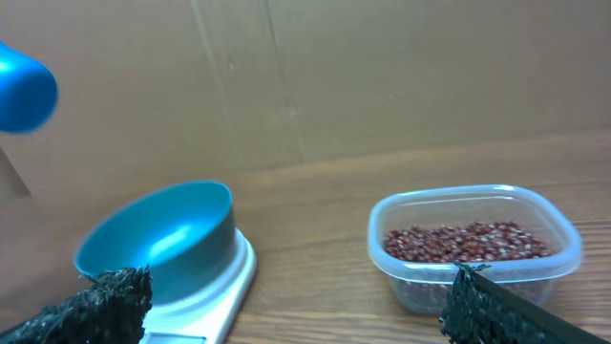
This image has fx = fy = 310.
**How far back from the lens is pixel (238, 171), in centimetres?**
70.1 centimetres

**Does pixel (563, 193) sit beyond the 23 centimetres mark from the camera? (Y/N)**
Y

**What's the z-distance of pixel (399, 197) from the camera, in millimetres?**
330 millimetres

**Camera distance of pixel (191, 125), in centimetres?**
67.9 centimetres

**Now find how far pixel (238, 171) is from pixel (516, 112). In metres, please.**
0.556 metres

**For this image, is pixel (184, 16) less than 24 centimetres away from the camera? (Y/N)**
N

